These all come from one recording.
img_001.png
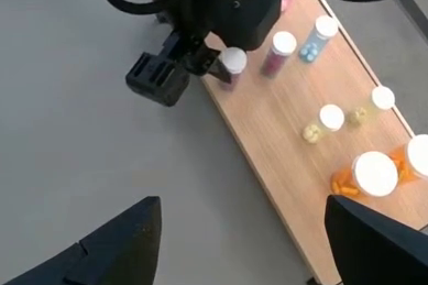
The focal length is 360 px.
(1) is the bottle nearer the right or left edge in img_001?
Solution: Right.
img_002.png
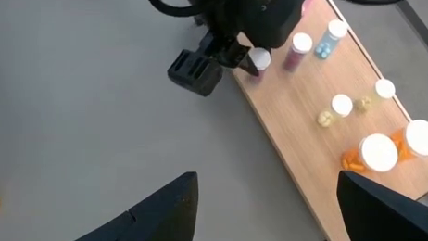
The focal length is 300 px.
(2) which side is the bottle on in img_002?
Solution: Right.
